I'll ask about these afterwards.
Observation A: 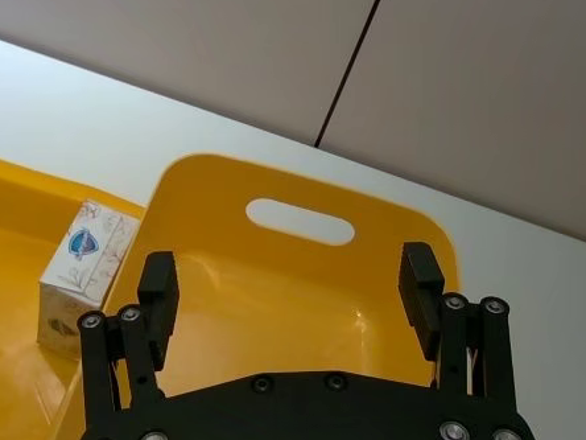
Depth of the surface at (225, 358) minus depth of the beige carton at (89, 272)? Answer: Approximately 9.9 centimetres.
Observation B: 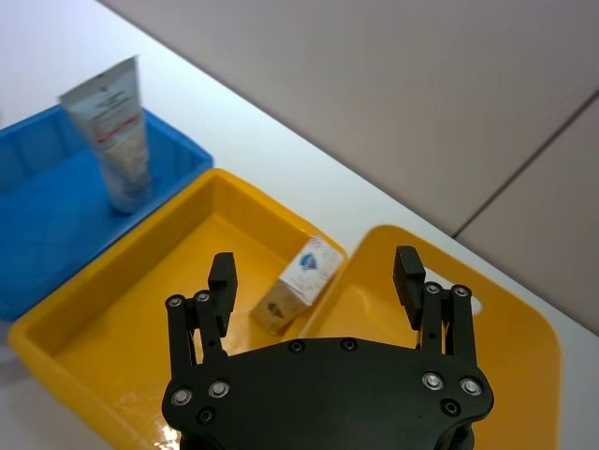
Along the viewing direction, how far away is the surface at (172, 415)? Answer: Approximately 10.1 centimetres.
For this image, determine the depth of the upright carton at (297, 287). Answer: Approximately 29.7 centimetres.
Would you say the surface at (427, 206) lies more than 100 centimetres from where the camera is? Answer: Nope.
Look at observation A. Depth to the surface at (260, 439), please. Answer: Approximately 10.9 centimetres.
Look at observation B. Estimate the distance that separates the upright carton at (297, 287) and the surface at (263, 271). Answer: Approximately 11.9 centimetres.
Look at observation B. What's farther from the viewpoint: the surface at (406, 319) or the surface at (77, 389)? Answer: The surface at (406, 319).
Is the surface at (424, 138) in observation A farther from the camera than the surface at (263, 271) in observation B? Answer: Yep.
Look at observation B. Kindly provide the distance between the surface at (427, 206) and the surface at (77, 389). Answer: Approximately 44.3 centimetres.
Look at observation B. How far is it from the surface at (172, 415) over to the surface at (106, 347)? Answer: Approximately 27.6 centimetres.
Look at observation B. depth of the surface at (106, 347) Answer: Approximately 33.2 centimetres.
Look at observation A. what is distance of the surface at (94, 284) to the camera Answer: Approximately 27.3 centimetres.
